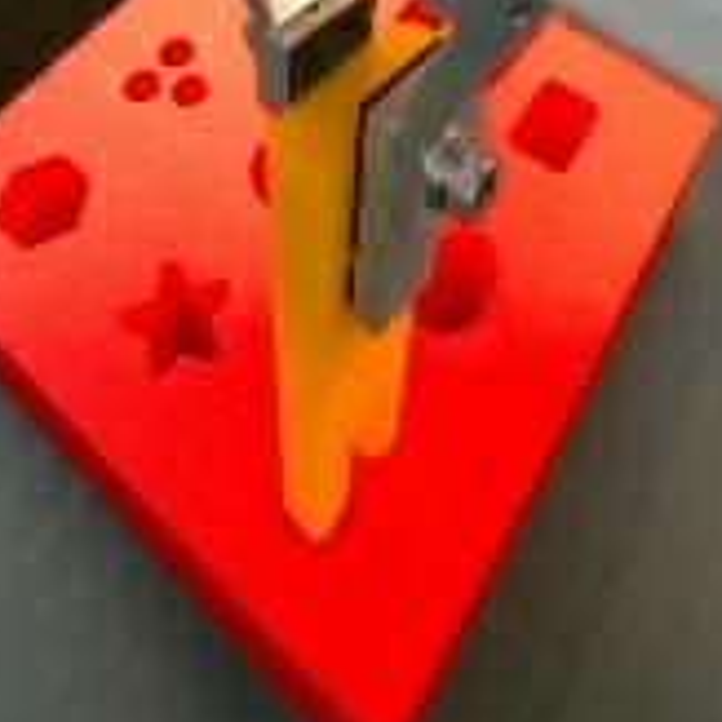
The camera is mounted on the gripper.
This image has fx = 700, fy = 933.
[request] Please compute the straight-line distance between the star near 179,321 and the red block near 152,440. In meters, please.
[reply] roughly 0.049 m
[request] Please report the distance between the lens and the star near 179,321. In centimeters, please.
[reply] roughly 24.5 cm
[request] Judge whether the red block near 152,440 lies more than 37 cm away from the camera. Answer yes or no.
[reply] no
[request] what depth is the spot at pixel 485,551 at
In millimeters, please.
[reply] roughly 197 mm
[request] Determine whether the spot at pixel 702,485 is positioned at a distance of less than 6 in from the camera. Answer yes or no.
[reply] no
